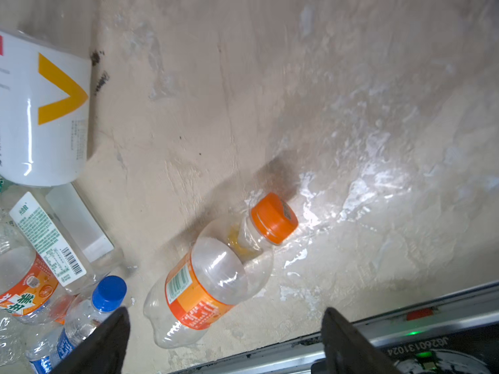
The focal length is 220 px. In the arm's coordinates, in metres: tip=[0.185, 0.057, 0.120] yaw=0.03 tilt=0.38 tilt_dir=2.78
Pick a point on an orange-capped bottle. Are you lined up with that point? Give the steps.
Orange-capped bottle: at (222, 271)
Spot straight below the gripper: (256, 243)
Error right in the picture ≈ -0.021 m
Error up in the picture ≈ -0.017 m
Picture right, in the arm's axes = (cos(yaw), sin(yaw)) = (cos(0.03), sin(0.03)) = (1.000, 0.030)
Picture up, in the arm's axes = (-sin(yaw), cos(yaw)) = (-0.030, 1.000)
Move = error right × picture right + error up × picture up = -0.021 × (1.000, 0.030) + (-0.017) × (-0.030, 1.000) = (-0.020, -0.018) m
Target = tip + move = (0.185, 0.057) + (-0.020, -0.018) = (0.165, 0.039) m
Distance to move = √((-0.020)² + (-0.018)²) = 0.027 m
Lined up (within 0.02 m)? 0.027 ≥ 0.02, so no
